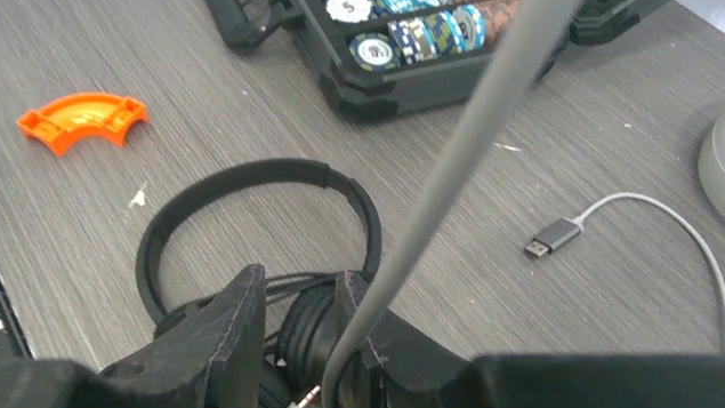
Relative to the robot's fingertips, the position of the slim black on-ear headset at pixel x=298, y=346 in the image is lower.
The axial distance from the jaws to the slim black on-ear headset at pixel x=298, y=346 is 2.9 cm.
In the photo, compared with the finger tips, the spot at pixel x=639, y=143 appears higher.
